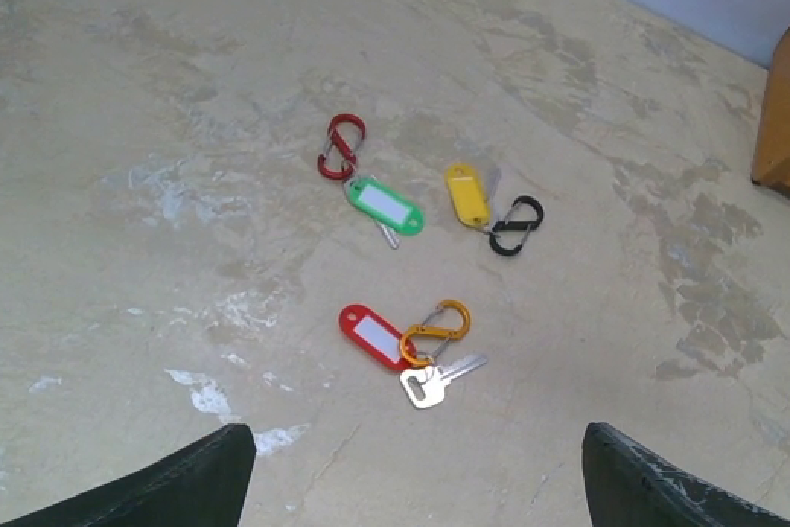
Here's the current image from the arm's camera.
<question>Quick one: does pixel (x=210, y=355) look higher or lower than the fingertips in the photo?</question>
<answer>Higher</answer>
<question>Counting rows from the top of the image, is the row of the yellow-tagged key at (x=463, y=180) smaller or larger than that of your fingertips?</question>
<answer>Smaller</answer>
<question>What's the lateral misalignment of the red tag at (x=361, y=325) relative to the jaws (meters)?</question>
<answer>Left 0.039 m</answer>
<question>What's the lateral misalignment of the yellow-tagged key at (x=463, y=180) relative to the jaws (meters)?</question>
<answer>Right 0.019 m</answer>
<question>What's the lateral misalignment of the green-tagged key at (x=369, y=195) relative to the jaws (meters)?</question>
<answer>Left 0.039 m</answer>
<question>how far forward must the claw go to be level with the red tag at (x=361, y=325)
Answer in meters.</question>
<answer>0.145 m</answer>
